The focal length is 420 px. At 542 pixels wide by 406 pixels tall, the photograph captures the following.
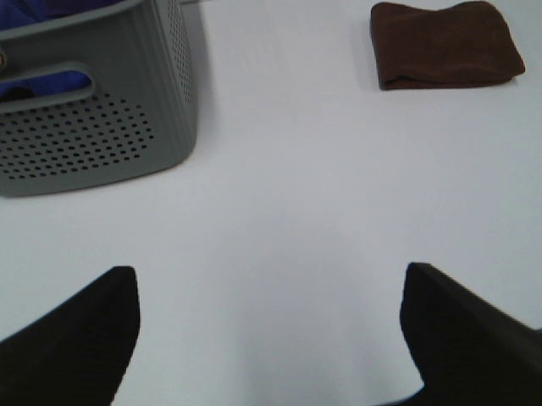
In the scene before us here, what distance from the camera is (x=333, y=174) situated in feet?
1.46

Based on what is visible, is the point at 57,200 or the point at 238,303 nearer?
the point at 238,303

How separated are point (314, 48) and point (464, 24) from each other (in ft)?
0.67

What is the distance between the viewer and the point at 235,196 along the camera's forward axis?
434 millimetres

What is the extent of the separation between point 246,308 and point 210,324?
33mm

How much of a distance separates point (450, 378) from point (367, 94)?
45.4 centimetres

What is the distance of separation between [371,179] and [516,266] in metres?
0.15

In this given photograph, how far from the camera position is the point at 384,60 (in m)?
0.54

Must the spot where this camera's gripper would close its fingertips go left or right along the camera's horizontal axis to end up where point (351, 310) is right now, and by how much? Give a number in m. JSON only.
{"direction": "right", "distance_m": 0.070}

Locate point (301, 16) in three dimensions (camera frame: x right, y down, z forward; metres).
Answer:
(0.046, -0.248, 0.619)

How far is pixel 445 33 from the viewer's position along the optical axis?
1.849 feet

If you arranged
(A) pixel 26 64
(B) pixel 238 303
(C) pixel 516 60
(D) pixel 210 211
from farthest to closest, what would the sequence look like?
1. (C) pixel 516 60
2. (D) pixel 210 211
3. (B) pixel 238 303
4. (A) pixel 26 64

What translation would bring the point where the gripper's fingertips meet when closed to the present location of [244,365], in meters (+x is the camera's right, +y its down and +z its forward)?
(-0.020, 0.113, 0.214)

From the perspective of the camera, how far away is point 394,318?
351 mm

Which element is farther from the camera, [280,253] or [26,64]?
[280,253]

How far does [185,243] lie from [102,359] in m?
0.31

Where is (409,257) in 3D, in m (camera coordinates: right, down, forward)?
(0.128, 0.067, 0.384)

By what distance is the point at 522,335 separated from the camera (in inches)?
3.18

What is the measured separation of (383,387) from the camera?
1.050ft

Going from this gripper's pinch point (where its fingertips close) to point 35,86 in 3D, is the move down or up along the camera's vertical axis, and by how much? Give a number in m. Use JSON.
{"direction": "up", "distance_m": 0.110}

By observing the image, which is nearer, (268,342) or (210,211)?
(268,342)

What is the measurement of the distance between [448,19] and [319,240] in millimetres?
382

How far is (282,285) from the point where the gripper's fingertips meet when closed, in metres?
0.26

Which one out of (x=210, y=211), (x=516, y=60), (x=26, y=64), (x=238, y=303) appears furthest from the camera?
(x=516, y=60)

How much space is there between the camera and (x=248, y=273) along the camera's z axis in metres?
0.38

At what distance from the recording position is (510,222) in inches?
15.77

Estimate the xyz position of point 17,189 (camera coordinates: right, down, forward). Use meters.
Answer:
(-0.255, 0.005, 0.426)
